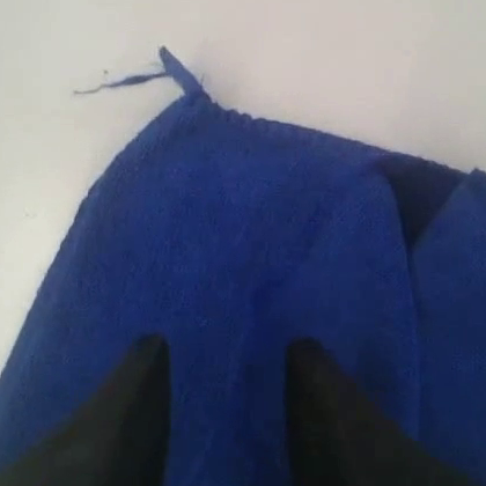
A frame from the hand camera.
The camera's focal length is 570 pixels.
Project the fingertip-to-blue towel at (235, 235) vector onto the approach axis: how long is it? No need to be exact. Answer: 6 cm
To center the gripper's aim on the blue towel at (235, 235), which vertical direction in the camera picture? Answer: up
